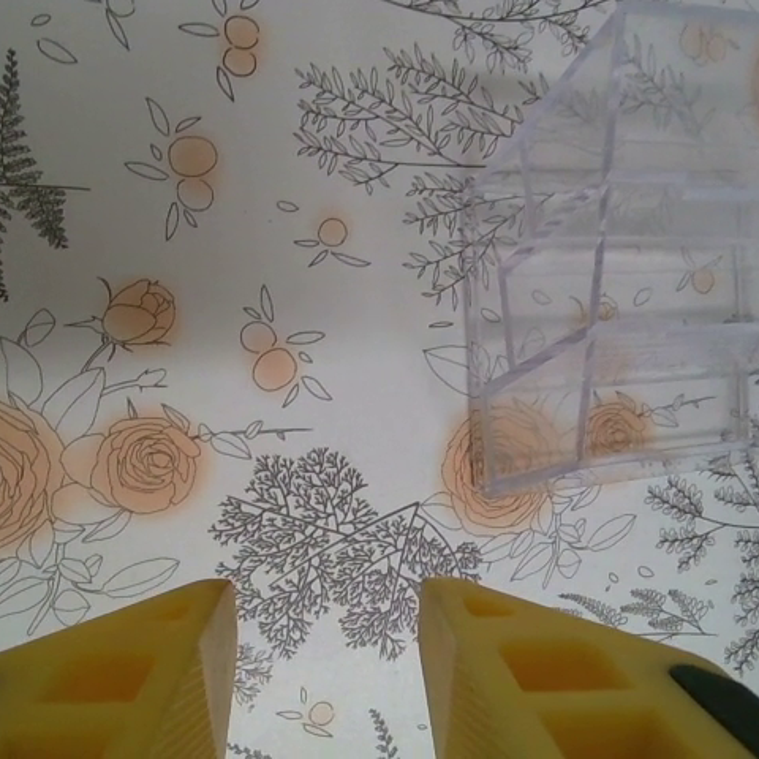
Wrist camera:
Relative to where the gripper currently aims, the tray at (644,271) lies 10.7 cm right and 1.6 cm up.
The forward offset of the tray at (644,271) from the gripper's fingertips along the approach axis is 13.0 cm.
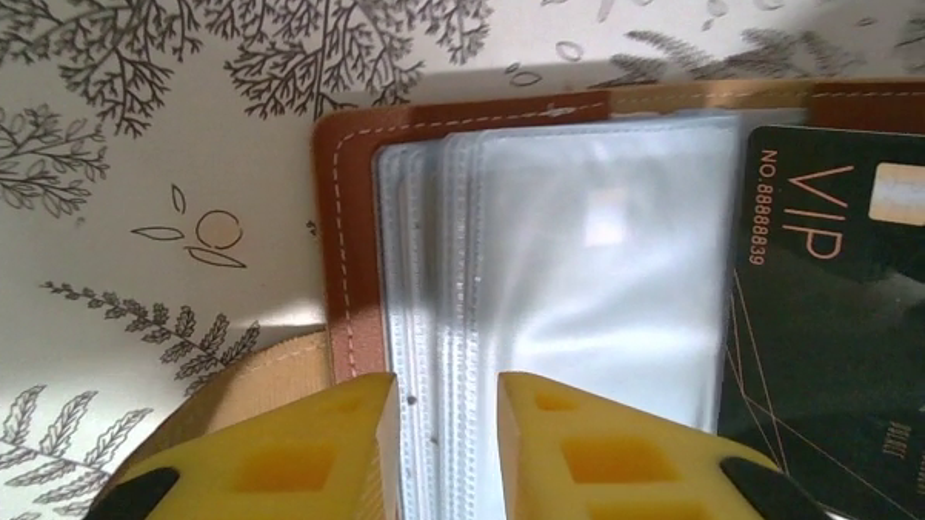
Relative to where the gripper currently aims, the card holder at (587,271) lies 2.6 cm right and 0.7 cm up.
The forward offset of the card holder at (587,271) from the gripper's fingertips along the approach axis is 2.5 cm.
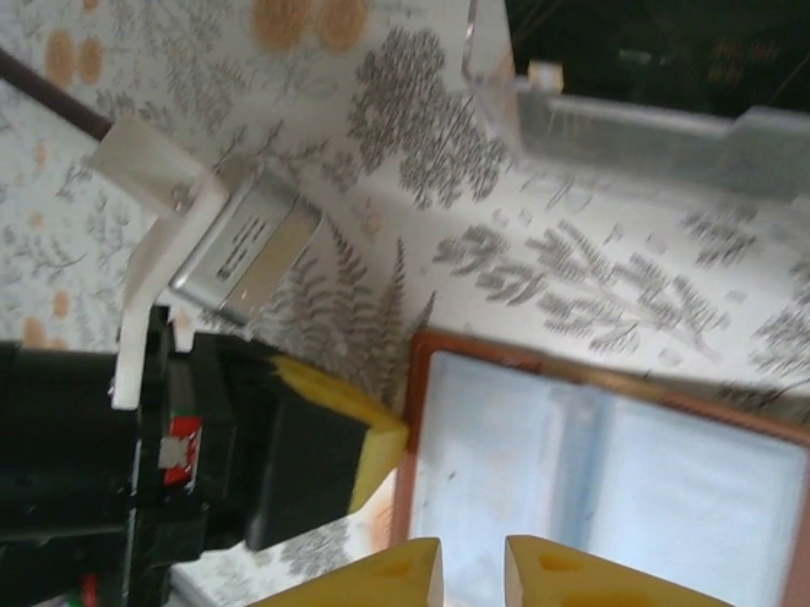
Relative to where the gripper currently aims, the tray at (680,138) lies 5.4 cm right and 5.9 cm up.
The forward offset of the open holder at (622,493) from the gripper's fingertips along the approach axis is 8.0 cm.
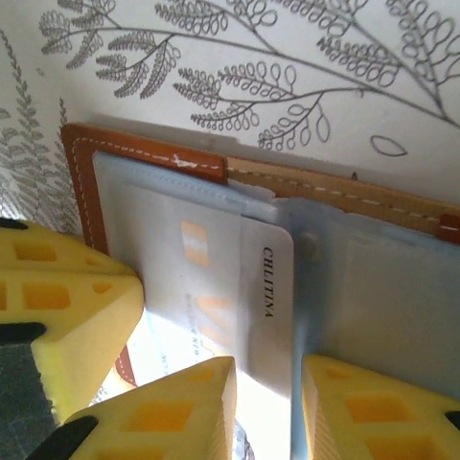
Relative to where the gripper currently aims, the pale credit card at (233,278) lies 0.9 cm left and 2.3 cm up.
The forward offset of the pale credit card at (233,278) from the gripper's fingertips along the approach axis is 0.7 cm.
